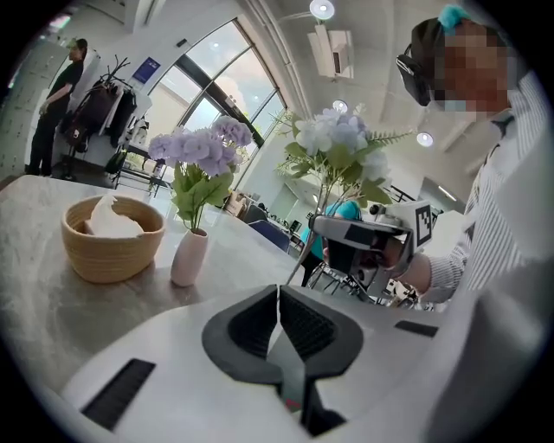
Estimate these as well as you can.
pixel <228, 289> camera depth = 31.7 centimetres
